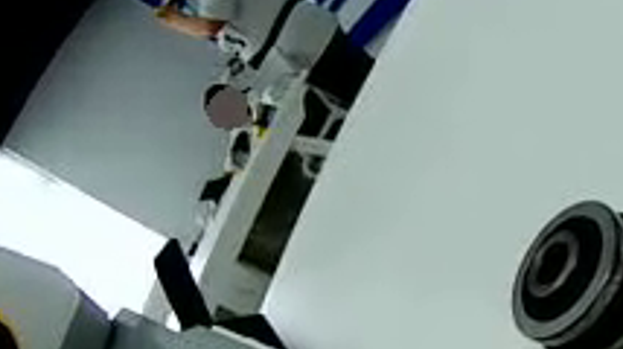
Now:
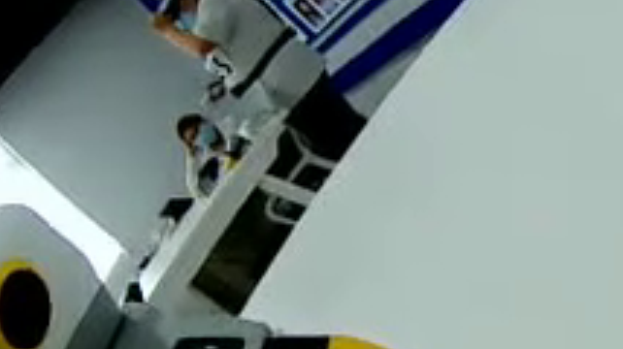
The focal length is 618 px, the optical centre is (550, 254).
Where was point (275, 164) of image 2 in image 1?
[304, 124]
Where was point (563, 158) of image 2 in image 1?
[568, 12]
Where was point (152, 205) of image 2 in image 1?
[191, 191]
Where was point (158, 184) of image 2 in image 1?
[195, 169]
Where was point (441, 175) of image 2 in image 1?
[455, 66]
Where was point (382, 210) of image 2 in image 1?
[404, 115]
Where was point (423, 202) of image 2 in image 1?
[441, 94]
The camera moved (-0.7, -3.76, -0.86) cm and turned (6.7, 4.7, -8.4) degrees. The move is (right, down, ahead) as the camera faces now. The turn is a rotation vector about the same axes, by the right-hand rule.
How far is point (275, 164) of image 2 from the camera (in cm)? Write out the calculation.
In image 1: (304, 124)
Lens distortion: too large to triangulate
Estimated depth: about 194.5 cm
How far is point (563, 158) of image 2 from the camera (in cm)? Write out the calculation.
In image 1: (568, 12)
Lens distortion: too large to triangulate
Estimated depth: about 32.2 cm
